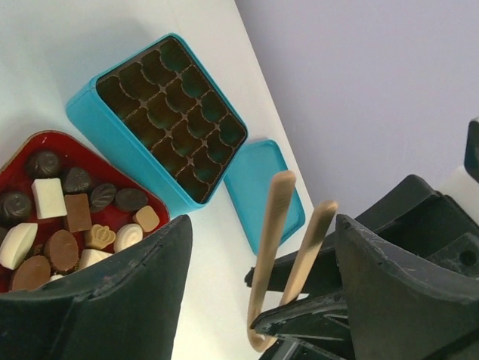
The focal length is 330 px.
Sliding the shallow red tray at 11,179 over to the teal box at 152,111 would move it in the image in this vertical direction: up.
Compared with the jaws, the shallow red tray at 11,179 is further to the left in the image.
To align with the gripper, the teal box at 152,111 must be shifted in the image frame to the right.
